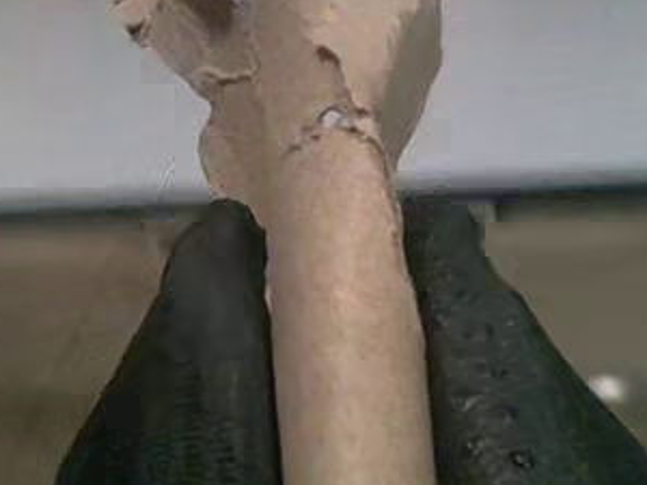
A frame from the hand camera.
**Question:** Compute the depth of pixel [313, 246] in camera coordinates.
a) 11.8 cm b) 7.6 cm
**Answer:** b)

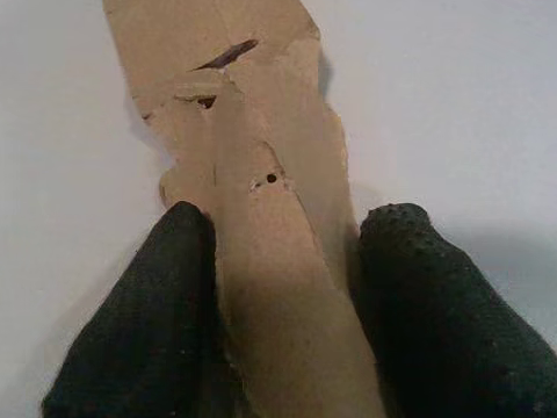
**Question:** Compute the depth of pixel [449, 264] in camera coordinates.
a) 4.2 cm b) 7.5 cm
**Answer:** b)

